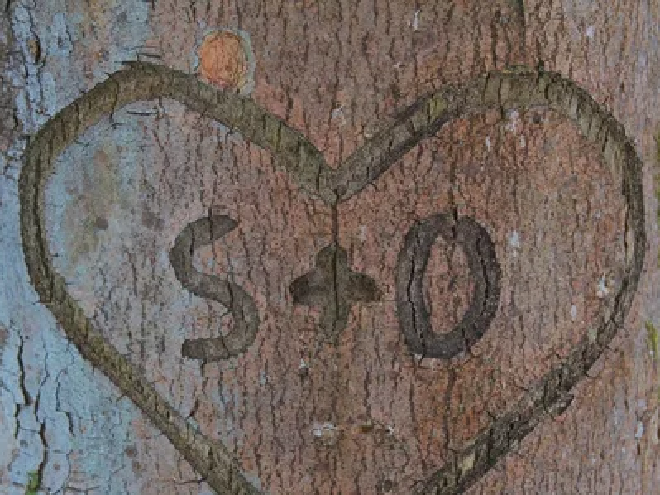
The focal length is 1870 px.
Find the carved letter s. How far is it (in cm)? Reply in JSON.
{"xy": [214, 292], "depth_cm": 75.1}
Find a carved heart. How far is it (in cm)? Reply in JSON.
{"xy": [333, 192], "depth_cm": 74.5}
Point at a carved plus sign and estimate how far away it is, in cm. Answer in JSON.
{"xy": [333, 290], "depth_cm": 74.8}
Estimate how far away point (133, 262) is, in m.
0.756
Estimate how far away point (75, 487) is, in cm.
77.1
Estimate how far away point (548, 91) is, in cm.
76.2
